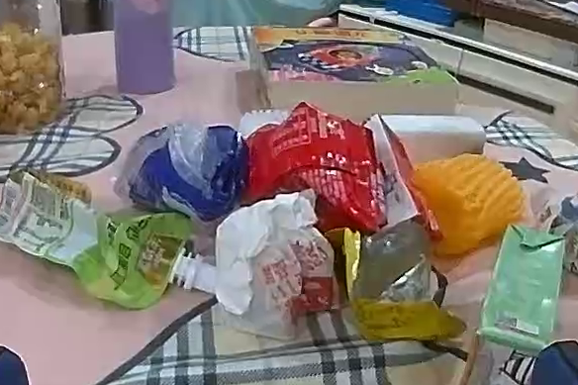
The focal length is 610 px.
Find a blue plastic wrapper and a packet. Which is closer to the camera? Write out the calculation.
Blue plastic wrapper: at (186, 167), depth ≈ 31.3 cm
Packet: at (516, 328), depth ≈ 22.9 cm
Depths: 22.9 < 31.3
Closer: packet
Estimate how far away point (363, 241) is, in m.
0.273
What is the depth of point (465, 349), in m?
0.280
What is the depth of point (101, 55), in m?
0.738
